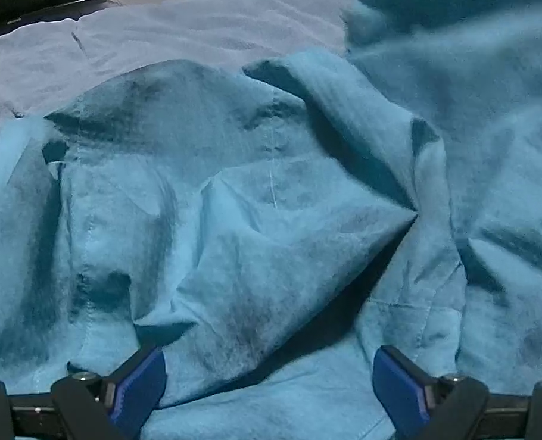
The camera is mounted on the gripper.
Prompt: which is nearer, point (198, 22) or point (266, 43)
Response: point (266, 43)

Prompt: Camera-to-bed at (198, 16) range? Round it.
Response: 31 in

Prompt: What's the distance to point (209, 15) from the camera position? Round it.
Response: 31 in

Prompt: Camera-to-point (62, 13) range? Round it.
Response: 61 in

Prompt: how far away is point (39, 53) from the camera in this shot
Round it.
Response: 28 in

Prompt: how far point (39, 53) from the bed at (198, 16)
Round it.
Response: 12 in

